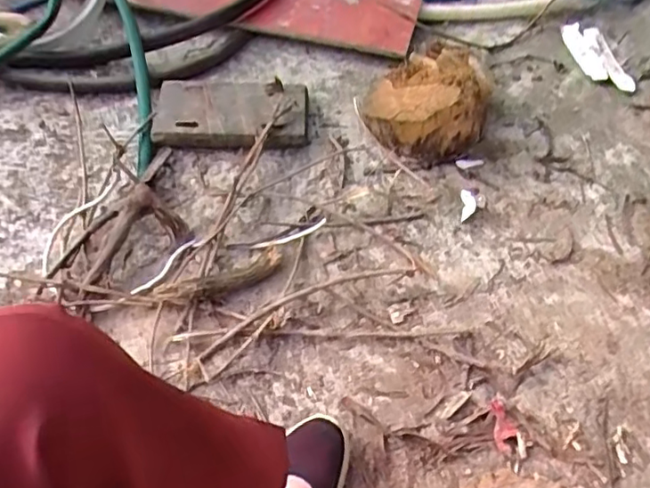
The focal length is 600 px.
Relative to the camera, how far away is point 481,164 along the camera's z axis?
0.972 m

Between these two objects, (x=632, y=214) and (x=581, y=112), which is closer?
(x=632, y=214)

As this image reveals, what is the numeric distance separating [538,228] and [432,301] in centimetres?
21.4

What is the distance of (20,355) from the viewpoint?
0.803 feet

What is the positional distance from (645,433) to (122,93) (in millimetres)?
944

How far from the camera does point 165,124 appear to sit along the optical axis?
100.2 cm

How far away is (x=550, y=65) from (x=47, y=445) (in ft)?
3.652

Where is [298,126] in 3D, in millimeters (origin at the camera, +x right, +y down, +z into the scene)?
(-44, -197, 1005)

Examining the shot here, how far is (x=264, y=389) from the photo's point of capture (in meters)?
0.749

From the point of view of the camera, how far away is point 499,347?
0.766 m

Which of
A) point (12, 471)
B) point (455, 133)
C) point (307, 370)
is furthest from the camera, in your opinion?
point (455, 133)

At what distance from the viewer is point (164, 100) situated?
1.002 metres

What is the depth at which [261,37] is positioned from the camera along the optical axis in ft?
3.871

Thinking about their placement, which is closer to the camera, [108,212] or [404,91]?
[108,212]

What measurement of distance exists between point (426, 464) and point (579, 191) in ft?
1.620

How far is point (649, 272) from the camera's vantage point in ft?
2.740

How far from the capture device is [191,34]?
3.670ft

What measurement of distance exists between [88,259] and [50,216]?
0.105 metres

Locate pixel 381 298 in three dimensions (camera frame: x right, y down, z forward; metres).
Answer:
(0.077, 0.075, 0.815)

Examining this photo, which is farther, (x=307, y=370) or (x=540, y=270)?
(x=540, y=270)

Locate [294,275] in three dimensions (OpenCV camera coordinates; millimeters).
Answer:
(-43, 44, 835)

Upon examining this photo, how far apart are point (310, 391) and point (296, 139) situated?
42.3 cm

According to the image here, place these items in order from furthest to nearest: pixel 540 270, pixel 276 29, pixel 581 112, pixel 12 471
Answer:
pixel 276 29 > pixel 581 112 > pixel 540 270 > pixel 12 471
